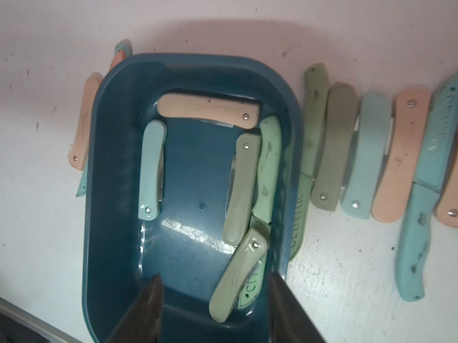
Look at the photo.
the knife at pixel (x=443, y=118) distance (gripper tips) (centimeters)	21
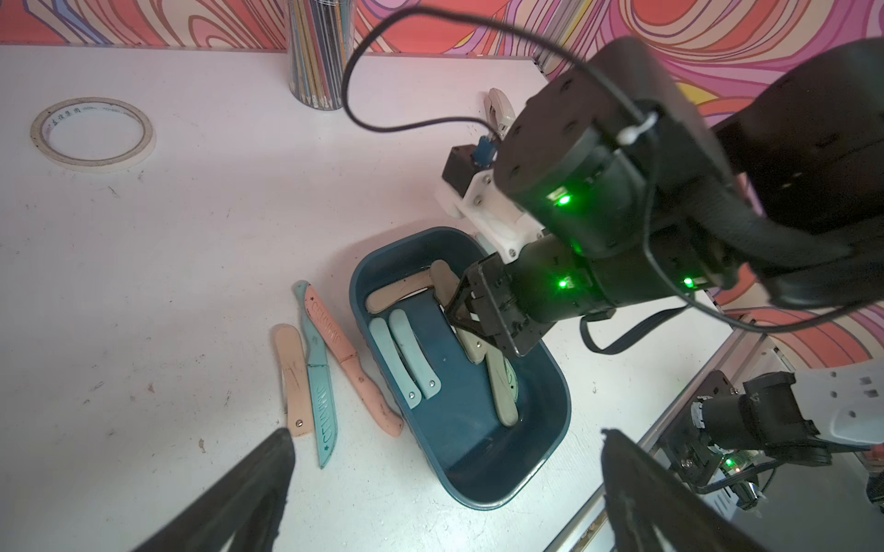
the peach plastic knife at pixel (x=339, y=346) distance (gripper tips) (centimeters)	24
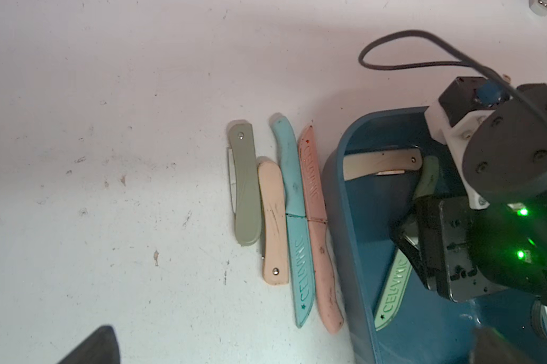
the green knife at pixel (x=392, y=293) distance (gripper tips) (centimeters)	25
